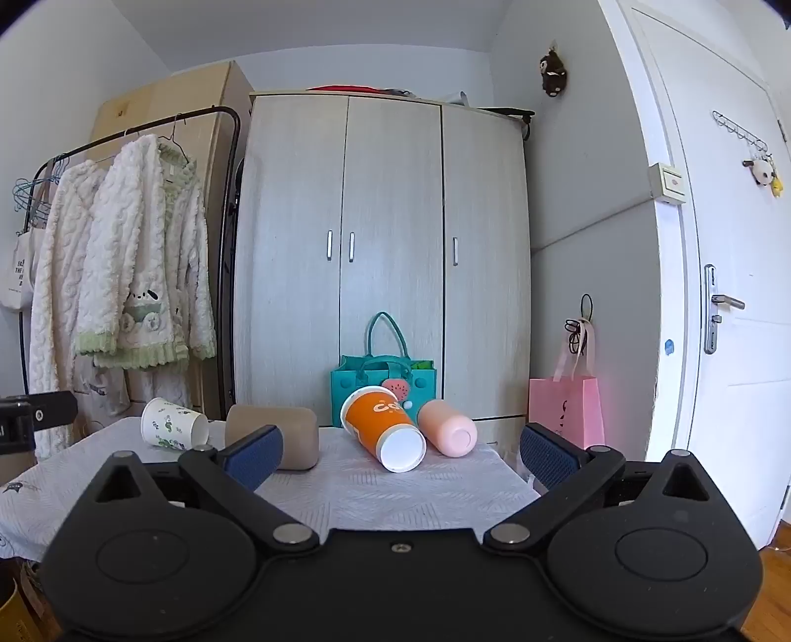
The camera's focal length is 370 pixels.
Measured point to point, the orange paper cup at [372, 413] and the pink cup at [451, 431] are 0.106 m apart.
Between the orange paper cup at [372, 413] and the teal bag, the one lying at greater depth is the teal bag.
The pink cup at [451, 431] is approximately 0.055 m in width.
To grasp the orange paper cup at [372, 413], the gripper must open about 0.068 m.
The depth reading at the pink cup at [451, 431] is 0.468 m.
